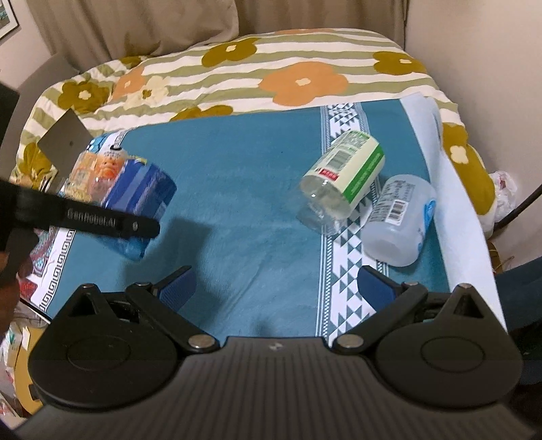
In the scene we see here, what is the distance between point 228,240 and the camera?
0.280m

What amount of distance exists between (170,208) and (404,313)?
31.1cm

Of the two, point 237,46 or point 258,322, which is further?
point 237,46

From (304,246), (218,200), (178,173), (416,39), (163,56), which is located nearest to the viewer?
(304,246)

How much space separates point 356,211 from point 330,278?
83mm

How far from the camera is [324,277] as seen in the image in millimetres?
242

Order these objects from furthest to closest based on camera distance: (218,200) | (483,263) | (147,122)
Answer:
(147,122), (218,200), (483,263)

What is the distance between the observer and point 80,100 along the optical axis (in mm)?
919

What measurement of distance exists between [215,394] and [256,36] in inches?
50.68

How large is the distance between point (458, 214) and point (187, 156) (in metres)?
0.364

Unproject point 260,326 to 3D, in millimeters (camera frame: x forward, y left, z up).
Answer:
(224, 14, -111)

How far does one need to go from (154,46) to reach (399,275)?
176.1 cm

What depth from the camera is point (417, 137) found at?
0.315 metres

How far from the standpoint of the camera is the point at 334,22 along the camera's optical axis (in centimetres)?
106.4

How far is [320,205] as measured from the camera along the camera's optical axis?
25.5 cm

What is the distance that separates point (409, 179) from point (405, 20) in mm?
1299

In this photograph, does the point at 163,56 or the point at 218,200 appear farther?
the point at 163,56

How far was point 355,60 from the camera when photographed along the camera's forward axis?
0.792 m

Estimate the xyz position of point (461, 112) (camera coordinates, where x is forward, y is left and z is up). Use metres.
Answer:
(0.696, -0.698, 0.367)

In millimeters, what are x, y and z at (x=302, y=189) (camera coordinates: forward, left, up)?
(264, -29, 22)

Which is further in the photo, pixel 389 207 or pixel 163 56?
pixel 163 56

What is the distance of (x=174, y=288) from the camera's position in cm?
10.3

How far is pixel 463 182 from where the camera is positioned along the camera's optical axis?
15.58 inches
